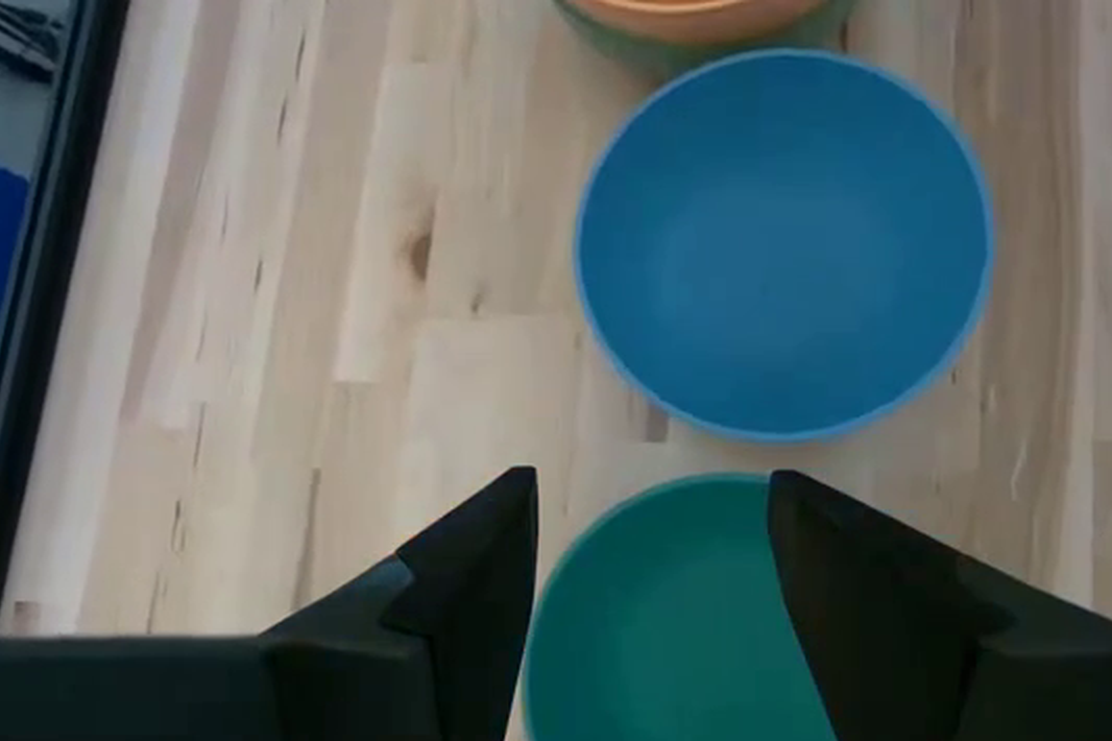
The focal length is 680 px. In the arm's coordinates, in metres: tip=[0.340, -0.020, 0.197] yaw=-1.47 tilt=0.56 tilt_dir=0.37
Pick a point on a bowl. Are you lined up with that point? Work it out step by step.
Bowl: at (785, 232)
Where the gripper would land: (693, 508)
Gap right in the picture ≈ 0.044 m
Gap up in the picture ≈ 0.123 m
Picture right, in the arm's axes = (cos(yaw), sin(yaw)) = (cos(-1.47), sin(-1.47)) = (0.101, -0.995)
Picture up, in the arm's axes = (-sin(yaw), cos(yaw)) = (0.995, 0.101)
Move = gap right × picture right + gap up × picture up = 0.044 × (0.101, -0.995) + 0.123 × (0.995, 0.101) = (0.127, -0.031) m
New position = tip + move = (0.340, -0.020) + (0.127, -0.031) = (0.467, -0.051) m
Length of the move = √(0.127² + (-0.031)²) = 0.131 m
Lined up (within 0.02 m)? 0.131 ≥ 0.02, so no
